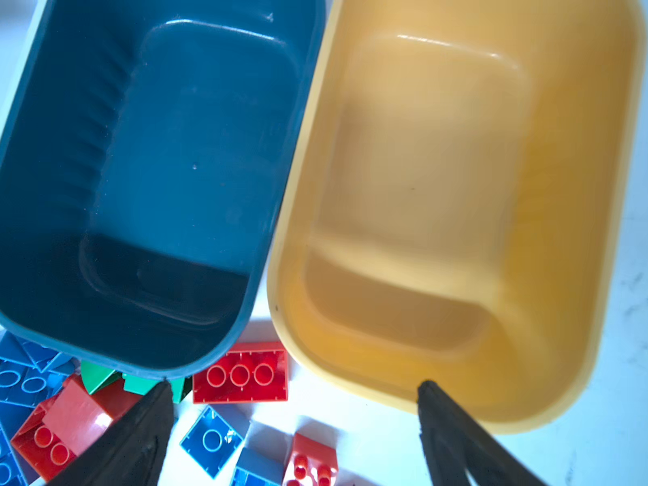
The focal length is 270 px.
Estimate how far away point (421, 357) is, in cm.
18.8
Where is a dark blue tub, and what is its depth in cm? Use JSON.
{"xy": [123, 231], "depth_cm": 21.1}
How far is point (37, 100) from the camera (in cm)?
16.4
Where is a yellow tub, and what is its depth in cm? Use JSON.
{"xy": [441, 264], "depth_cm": 19.7}
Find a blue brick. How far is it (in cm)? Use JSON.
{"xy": [212, 441], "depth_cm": 19.2}
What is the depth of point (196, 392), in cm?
18.7
